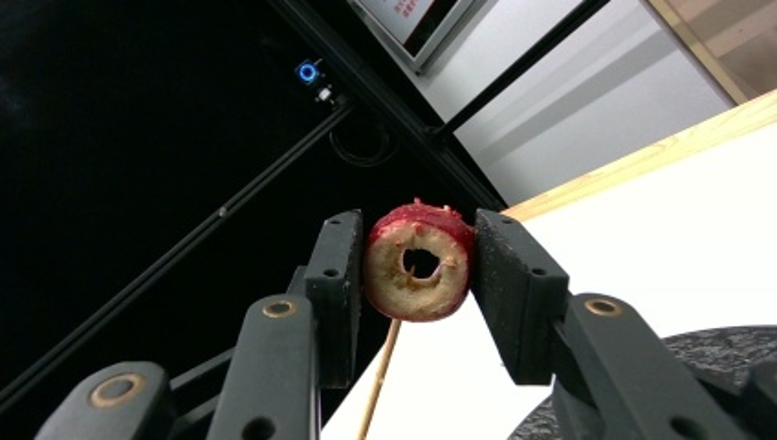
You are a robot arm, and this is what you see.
Query: Looking at the cored red fruit, how wide is it?
Result: 23mm
Query: Estimate the camera's range to the cored red fruit.
Result: 82mm
